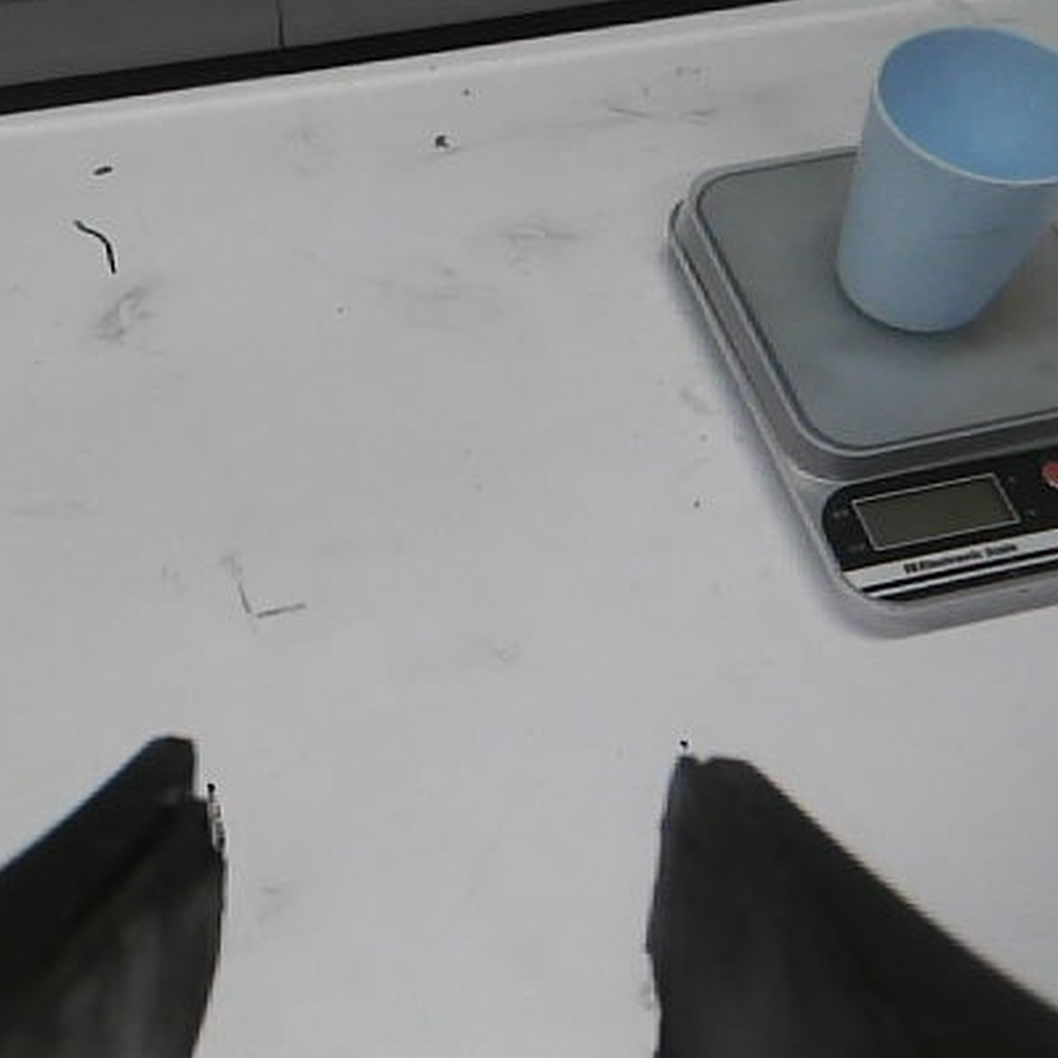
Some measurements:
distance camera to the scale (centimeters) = 46
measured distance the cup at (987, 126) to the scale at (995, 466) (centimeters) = 12
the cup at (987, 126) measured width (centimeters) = 7
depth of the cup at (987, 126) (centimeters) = 45
